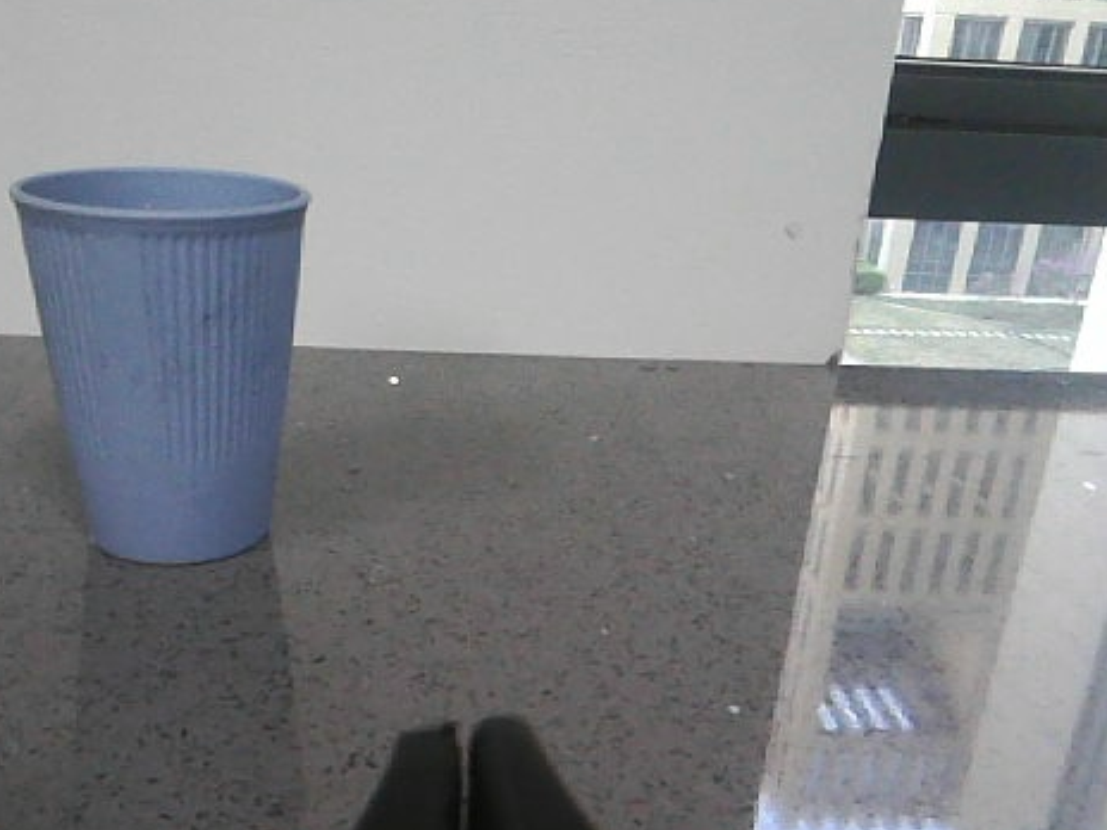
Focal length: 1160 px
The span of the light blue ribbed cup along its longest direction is twelve centimetres.
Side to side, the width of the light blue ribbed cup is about seven centimetres.
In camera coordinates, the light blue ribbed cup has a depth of thirty-two centimetres.
